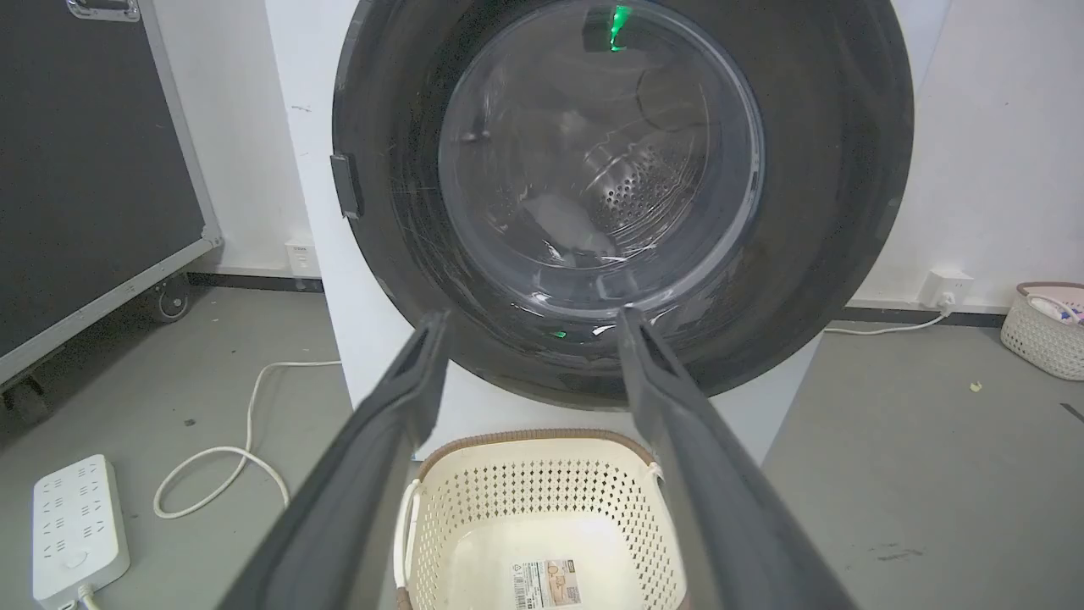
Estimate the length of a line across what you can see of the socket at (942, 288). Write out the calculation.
Physical size ≈ 10.9 cm
Edge pixels: (925, 281), (965, 298)
Size in the image = √((965 − 925)² + (298 − 281)²) = 43 px
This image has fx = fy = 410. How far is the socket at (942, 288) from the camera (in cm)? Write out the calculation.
Depth = focal length × physical size ÷ size in the image = 410 × 10.9 ÷ 43 = 103.9 cm
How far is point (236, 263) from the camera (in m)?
1.143
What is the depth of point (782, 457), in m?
0.710
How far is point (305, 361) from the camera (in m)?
0.902
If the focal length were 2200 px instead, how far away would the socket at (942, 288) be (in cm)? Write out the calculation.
Depth = focal length × physical size ÷ size in the image = 2200 × 10.9 ÷ 43 = 557.7 cm
